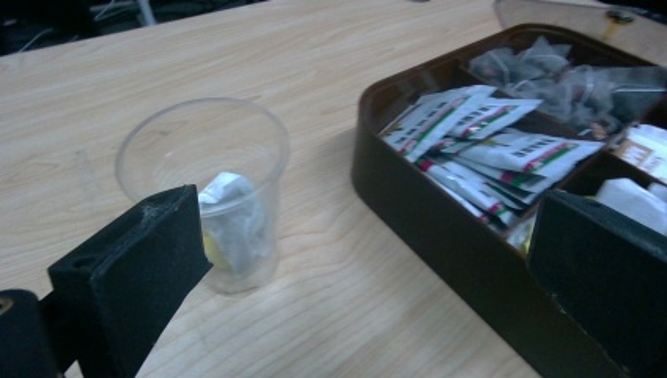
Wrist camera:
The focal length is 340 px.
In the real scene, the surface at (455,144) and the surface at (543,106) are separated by 8.4 centimeters, point to point.
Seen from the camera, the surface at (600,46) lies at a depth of 29.9 centimeters.
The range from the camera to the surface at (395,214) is 22.2 centimeters.
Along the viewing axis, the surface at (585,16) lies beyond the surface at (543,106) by 23.8 centimeters.
